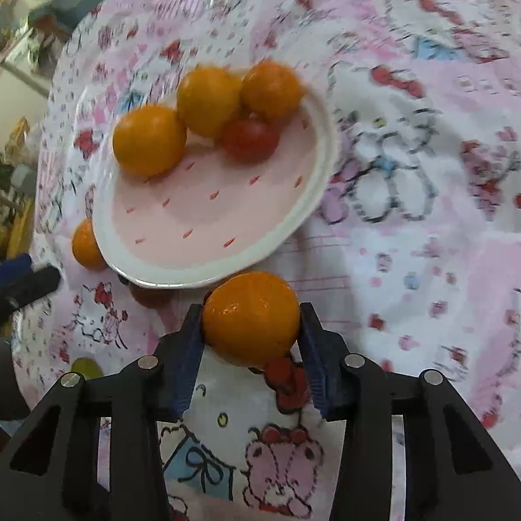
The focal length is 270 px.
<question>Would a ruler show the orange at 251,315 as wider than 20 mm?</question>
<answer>Yes.</answer>
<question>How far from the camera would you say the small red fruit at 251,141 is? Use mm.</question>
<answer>About 175 mm.</answer>
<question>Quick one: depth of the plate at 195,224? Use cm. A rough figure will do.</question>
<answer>About 19 cm.</answer>
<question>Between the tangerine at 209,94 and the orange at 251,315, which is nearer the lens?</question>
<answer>The orange.</answer>
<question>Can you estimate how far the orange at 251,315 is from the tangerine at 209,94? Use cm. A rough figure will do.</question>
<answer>About 15 cm.</answer>
